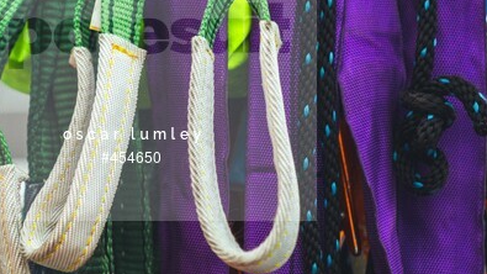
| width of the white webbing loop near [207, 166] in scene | 2.5in |
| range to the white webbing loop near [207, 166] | 37.8in |
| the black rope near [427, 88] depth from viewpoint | 39.8in |
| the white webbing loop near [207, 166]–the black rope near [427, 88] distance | 6.4in |
